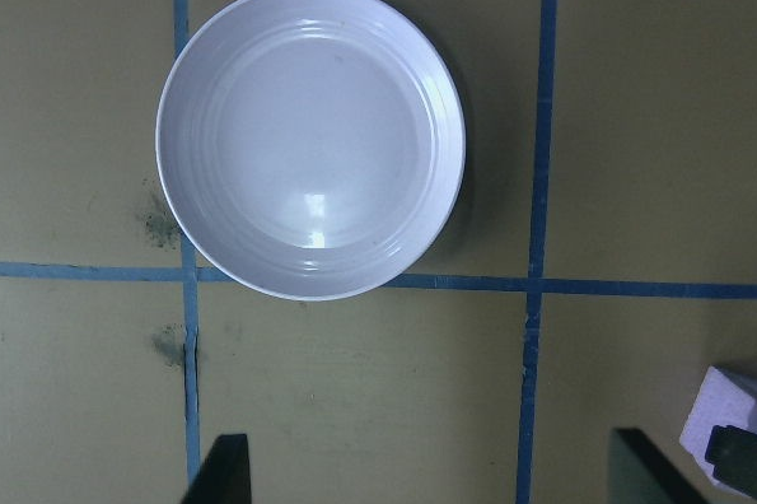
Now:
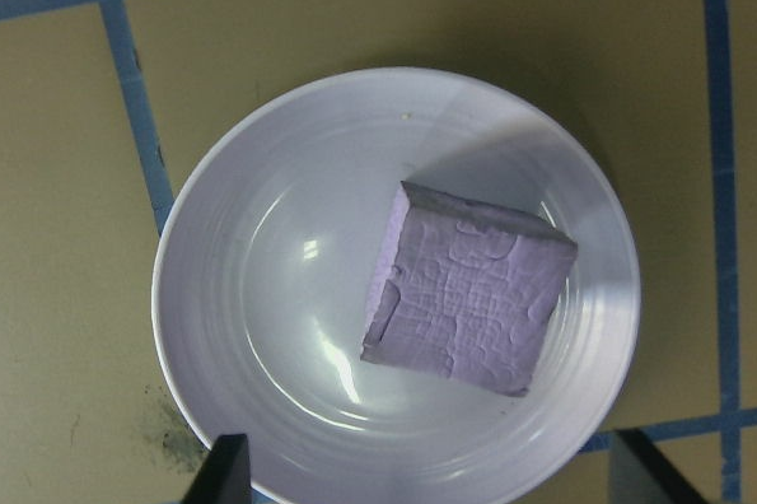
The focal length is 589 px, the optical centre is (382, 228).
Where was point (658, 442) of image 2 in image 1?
[481, 290]
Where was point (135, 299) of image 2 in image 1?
[151, 118]
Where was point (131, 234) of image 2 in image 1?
[158, 74]
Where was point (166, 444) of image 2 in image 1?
[148, 223]
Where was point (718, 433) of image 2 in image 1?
[525, 293]
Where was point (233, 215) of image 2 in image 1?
[222, 66]
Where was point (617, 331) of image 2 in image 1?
[451, 188]
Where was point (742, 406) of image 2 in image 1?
[544, 276]
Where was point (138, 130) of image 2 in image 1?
[176, 7]
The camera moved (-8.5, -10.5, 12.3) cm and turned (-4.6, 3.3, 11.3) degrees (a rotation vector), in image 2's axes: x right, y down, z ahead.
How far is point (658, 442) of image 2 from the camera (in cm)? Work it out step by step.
Same point in image 1: (481, 290)
Lens distortion: small
With the camera's turn undone = (481, 290) rotated by (4.6, -3.3, -11.3) degrees = (452, 225)
Shift in y = 225 − 442 = -217 px
Pixels from centre = 225 − 228 = -3 px
Depth = (focal length × move down − pixels from centre × move ahead) ÷ shift = (589 × (-10.5) − (-3) × 12.3) ÷ (-217) = (-6184.5 − (-36.9)) ÷ (-217) = -6147.6 ÷ (-217) = 28.3 cm
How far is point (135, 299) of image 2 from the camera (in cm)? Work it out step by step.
Same point in image 1: (151, 118)
Lens distortion: small
With the camera's turn undone = (151, 118) rotated by (4.6, -3.3, -11.3) degrees = (84, 118)
Shift in y = 118 − 299 = -181 px
Pixels from centre = 118 − 228 = -110 px
Depth = (focal length × move down − pixels from centre × move ahead) ÷ shift = (589 × (-10.5) − (-110) × 12.3) ÷ (-181) = (-6184.5 − (-1353)) ÷ (-181) = -4831.5 ÷ (-181) = 26.7 cm
